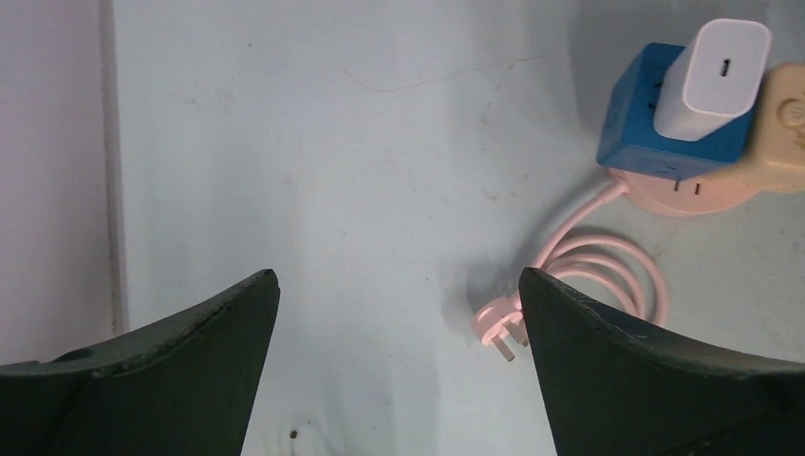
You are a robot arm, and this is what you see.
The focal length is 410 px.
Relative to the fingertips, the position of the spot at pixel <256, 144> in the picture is higher.
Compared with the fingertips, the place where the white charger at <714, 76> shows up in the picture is higher.
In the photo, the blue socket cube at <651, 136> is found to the right of the gripper.
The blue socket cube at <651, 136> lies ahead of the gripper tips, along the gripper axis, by 9.8 cm.
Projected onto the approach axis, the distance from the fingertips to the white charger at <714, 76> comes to 8.3 cm.
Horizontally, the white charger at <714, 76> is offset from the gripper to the right.
